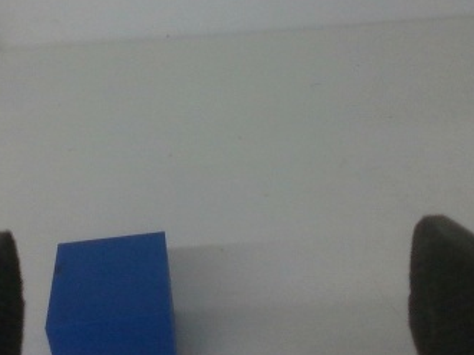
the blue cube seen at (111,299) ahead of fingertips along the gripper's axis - 0.13 meters
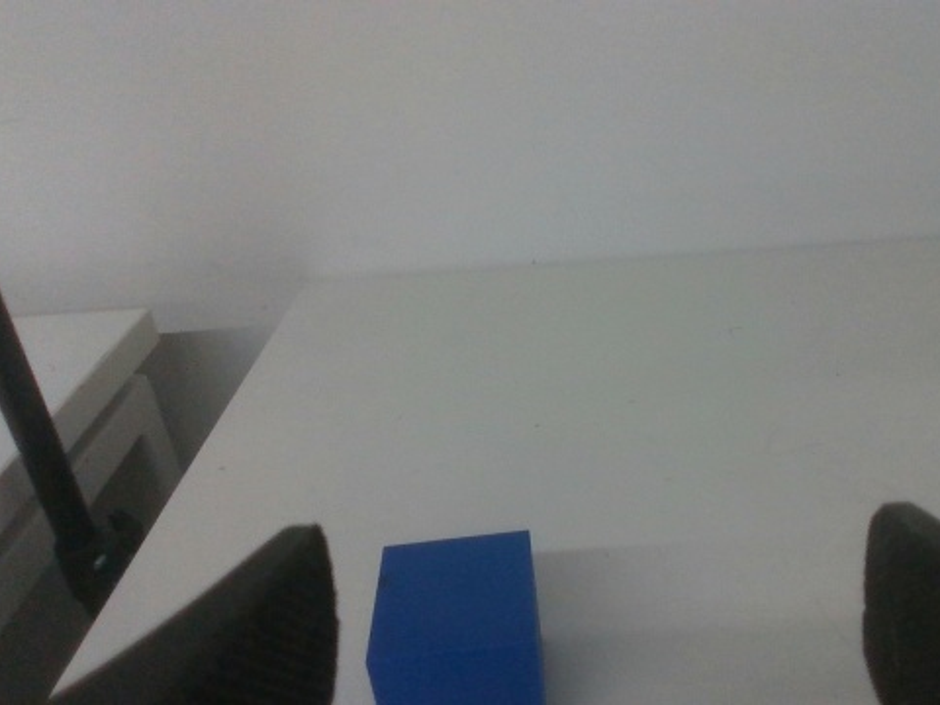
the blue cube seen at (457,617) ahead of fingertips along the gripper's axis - 0.13 meters
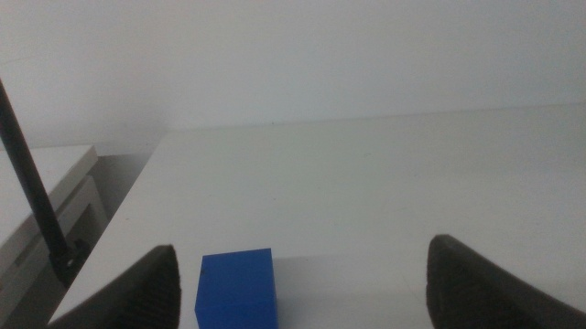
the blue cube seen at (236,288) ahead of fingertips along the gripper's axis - 0.13 meters
